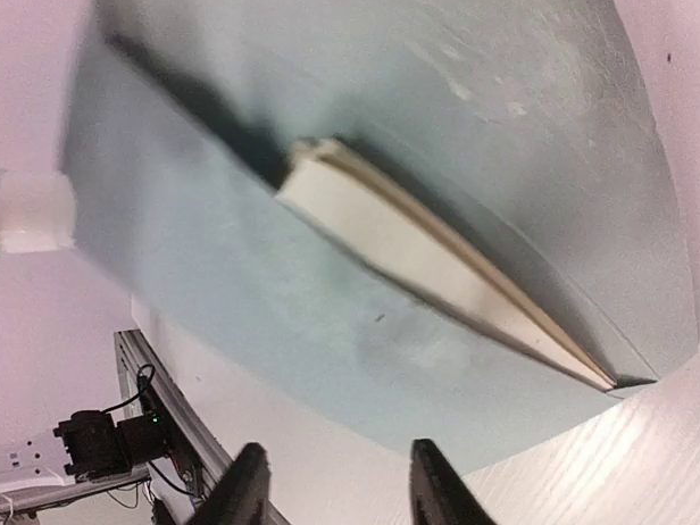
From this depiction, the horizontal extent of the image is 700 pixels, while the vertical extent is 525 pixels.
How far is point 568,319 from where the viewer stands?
126 mm

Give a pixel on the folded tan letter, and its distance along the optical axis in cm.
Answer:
(428, 256), 15.8 cm

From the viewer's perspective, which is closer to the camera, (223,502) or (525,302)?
(223,502)

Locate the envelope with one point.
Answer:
[248, 272]

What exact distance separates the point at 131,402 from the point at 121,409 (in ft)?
0.166

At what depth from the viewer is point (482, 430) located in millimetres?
153

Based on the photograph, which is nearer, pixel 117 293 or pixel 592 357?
pixel 592 357

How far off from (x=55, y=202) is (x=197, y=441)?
0.399m

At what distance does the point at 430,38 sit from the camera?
15.2cm

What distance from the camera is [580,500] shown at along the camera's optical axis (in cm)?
12.2

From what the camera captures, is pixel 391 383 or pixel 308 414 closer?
pixel 391 383

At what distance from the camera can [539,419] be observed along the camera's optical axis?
135mm

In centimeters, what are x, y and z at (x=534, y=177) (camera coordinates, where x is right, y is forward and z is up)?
(6.8, 13.1, 3.1)

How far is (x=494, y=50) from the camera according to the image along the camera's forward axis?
0.133 metres

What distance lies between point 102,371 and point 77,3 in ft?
1.865

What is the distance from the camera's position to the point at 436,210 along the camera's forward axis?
162 millimetres

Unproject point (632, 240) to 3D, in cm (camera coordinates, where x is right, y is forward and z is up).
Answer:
(9.5, 10.8, 0.7)

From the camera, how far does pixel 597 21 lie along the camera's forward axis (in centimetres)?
10.3

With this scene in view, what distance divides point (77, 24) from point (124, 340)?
477 millimetres
